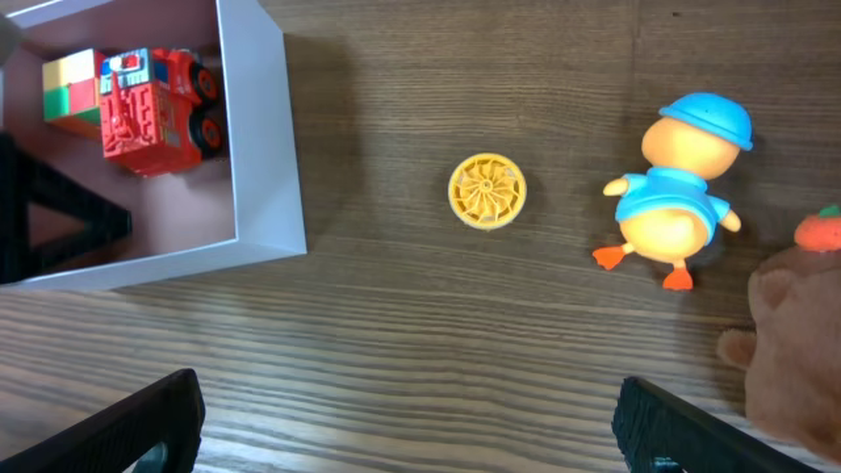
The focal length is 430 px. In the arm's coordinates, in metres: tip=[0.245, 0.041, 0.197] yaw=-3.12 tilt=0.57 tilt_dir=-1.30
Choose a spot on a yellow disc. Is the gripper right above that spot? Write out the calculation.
Yellow disc: at (486, 191)
Where the gripper would land: (465, 320)
Gap right in the picture ≈ 0.017 m
Gap up in the picture ≈ 0.087 m
Picture right, in the arm's axes = (cos(yaw), sin(yaw)) = (cos(-3.12), sin(-3.12)) = (-1.000, -0.022)
Picture up, in the arm's axes = (-sin(yaw), cos(yaw)) = (0.022, -1.000)
Move = gap right × picture right + gap up × picture up = 0.017 × (-1.000, -0.022) + 0.087 × (0.022, -1.000) = (-0.015, -0.087) m
Target = tip + move = (0.245, 0.041) + (-0.015, -0.087) = (0.230, -0.046) m
Distance to move = √((-0.015)² + (-0.087)²) = 0.088 m
Lined up (within 0.02 m)? 0.088 ≥ 0.02, so no
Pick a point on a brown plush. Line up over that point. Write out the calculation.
Brown plush: at (790, 354)
Where the gripper would land: (465, 320)
Gap right in the picture ≈ 0.174 m
Gap up in the picture ≈ -0.012 m
Picture right, in the arm's axes = (cos(yaw), sin(yaw)) = (cos(-3.12), sin(-3.12)) = (-1.000, -0.022)
Picture up, in the arm's axes = (-sin(yaw), cos(yaw)) = (0.022, -1.000)
Move = gap right × picture right + gap up × picture up = 0.174 × (-1.000, -0.022) + (-0.012) × (0.022, -1.000) = (-0.174, 0.008) m
Target = tip + move = (0.245, 0.041) + (-0.174, 0.008) = (0.071, 0.049) m
Distance to move = √((-0.174)² + 0.008²) = 0.174 m
Lined up to begin with (within 0.02 m)? 0.174 ≥ 0.02, so no
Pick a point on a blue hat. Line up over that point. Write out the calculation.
Blue hat: at (711, 112)
Where the gripper would land: (465, 320)
Gap right in the picture ≈ 0.145 m
Gap up in the picture ≈ 0.123 m
Picture right, in the arm's axes = (cos(yaw), sin(yaw)) = (cos(-3.12), sin(-3.12)) = (-1.000, -0.022)
Picture up, in the arm's axes = (-sin(yaw), cos(yaw)) = (0.022, -1.000)
Move = gap right × picture right + gap up × picture up = 0.145 × (-1.000, -0.022) + 0.123 × (0.022, -1.000) = (-0.142, -0.126) m
Target = tip + move = (0.245, 0.041) + (-0.142, -0.126) = (0.103, -0.085) m
Distance to move = √((-0.142)² + (-0.126)²) = 0.190 m
Lined up to begin with (within 0.02 m)? 0.190 ≥ 0.02, so no
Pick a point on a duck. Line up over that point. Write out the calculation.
Duck: at (670, 216)
Where the gripper would land: (465, 320)
Gap right in the picture ≈ 0.120 m
Gap up in the picture ≈ 0.063 m
Picture right, in the arm's axes = (cos(yaw), sin(yaw)) = (cos(-3.12), sin(-3.12)) = (-1.000, -0.022)
Picture up, in the arm's axes = (-sin(yaw), cos(yaw)) = (0.022, -1.000)
Move = gap right × picture right + gap up × picture up = 0.120 × (-1.000, -0.022) + 0.063 × (0.022, -1.000) = (-0.119, -0.066) m
Target = tip + move = (0.245, 0.041) + (-0.119, -0.066) = (0.126, -0.025) m
Distance to move = √((-0.119)² + (-0.066)²) = 0.136 m
Lined up to begin with (within 0.02 m)? 0.136 ≥ 0.02, so no
